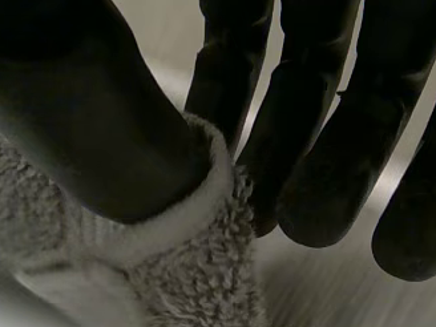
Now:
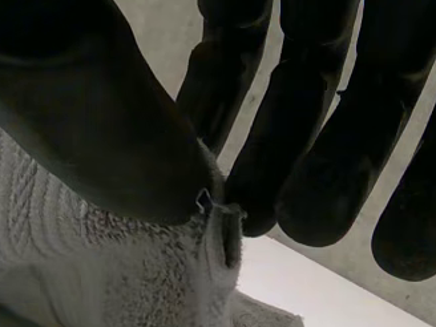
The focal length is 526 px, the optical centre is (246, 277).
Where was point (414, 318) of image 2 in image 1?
out of view
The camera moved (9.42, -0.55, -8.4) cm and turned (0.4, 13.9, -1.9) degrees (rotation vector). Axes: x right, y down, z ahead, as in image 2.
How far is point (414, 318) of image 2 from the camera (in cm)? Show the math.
In image 1: out of view, so can't triangulate
Depth ≈ 67.6 cm
